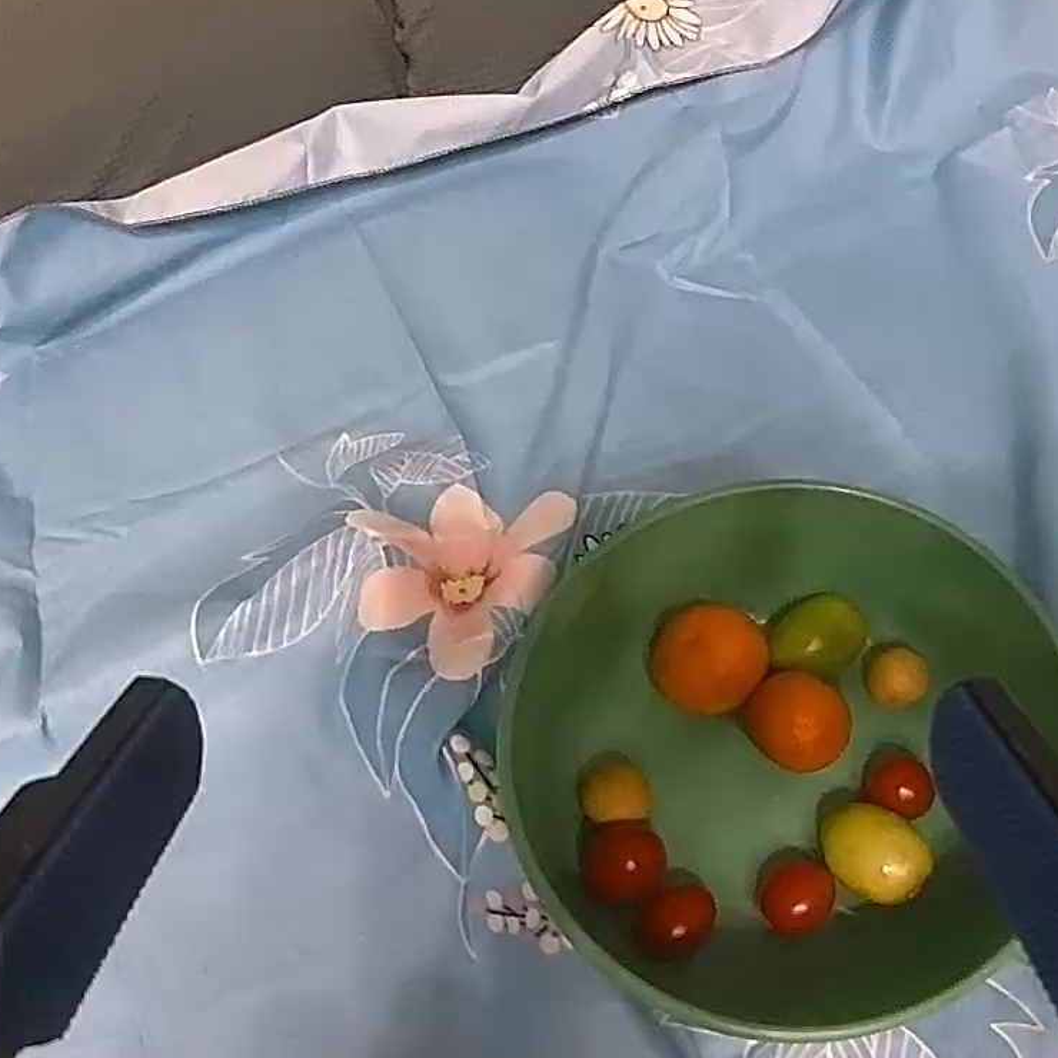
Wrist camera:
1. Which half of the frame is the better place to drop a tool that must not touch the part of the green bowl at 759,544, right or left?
Left
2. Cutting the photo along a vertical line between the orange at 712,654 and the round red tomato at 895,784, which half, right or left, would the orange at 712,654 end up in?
Left
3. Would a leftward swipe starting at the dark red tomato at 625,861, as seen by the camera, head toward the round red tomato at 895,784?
No
